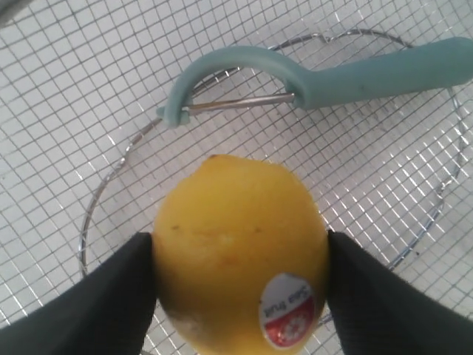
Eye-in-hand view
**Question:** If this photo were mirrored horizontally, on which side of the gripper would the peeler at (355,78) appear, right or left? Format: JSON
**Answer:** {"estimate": "left"}

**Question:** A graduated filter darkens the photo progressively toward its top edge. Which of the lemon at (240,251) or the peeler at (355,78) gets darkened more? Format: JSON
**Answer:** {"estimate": "the peeler"}

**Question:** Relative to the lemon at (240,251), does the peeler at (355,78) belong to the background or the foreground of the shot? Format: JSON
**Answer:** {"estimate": "the background"}

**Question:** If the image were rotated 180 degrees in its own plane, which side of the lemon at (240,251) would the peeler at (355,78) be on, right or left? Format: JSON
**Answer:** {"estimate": "left"}

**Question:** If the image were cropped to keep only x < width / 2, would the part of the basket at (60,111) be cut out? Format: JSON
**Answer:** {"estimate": "no"}

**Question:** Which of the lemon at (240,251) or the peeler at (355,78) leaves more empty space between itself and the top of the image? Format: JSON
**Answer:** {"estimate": "the lemon"}

